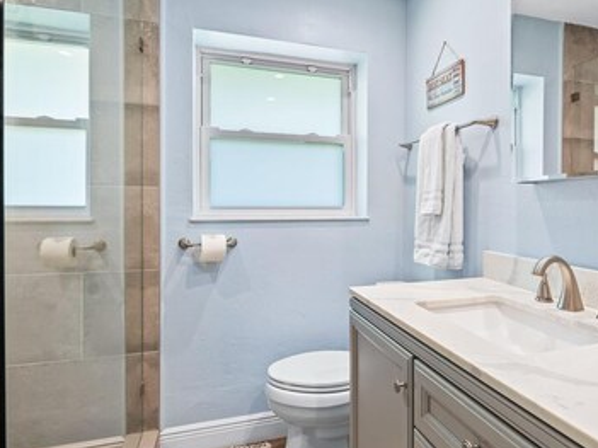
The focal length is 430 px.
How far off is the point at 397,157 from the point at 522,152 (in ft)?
3.02

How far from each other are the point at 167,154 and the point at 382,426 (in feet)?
4.66

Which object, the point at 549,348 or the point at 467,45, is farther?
the point at 467,45

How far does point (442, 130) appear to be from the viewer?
1.64 m

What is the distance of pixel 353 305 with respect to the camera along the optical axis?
1.34 m

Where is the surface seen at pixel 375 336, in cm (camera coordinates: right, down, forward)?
(22, 30, 115)

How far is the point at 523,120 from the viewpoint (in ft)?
4.18

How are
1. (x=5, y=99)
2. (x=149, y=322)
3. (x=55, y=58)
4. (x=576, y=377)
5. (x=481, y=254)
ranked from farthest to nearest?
(x=149, y=322) > (x=481, y=254) > (x=55, y=58) > (x=5, y=99) > (x=576, y=377)

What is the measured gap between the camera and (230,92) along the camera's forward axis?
2151 mm

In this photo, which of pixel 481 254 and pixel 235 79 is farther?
pixel 235 79

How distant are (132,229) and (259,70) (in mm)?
986

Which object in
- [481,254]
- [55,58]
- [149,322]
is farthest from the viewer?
[149,322]

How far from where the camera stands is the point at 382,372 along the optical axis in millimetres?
1132

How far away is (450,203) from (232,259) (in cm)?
101

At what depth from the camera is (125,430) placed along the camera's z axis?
6.01 ft

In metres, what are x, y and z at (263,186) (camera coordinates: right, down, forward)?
(-0.16, -0.20, 2.18)

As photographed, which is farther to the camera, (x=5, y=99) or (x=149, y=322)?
(x=149, y=322)

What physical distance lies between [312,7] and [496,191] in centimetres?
127

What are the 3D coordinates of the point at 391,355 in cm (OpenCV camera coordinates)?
(24, 32, 106)

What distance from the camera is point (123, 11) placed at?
67.1 inches

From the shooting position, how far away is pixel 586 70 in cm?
103

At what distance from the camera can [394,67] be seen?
213cm

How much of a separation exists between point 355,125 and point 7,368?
5.80ft
